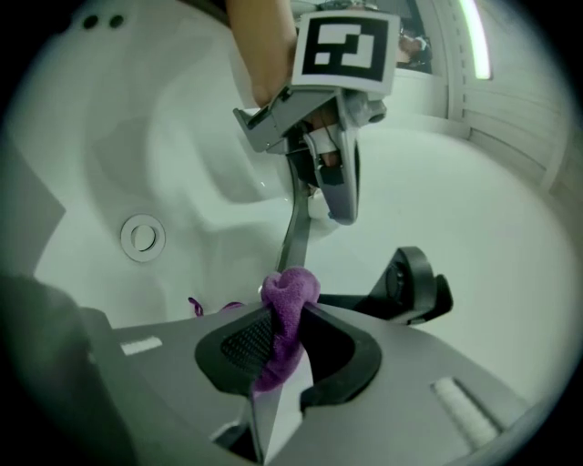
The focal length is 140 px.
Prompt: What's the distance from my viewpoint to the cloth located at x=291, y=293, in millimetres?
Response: 96 millimetres.

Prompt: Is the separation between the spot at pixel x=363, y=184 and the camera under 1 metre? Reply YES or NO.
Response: YES.

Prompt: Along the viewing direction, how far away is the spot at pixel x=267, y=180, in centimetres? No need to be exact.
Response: 26 centimetres.

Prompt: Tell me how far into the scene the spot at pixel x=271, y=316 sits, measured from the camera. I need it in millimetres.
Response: 88 millimetres.

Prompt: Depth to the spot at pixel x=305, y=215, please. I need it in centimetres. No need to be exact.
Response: 32 centimetres.

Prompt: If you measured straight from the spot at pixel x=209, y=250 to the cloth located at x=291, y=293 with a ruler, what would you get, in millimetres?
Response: 158 millimetres.

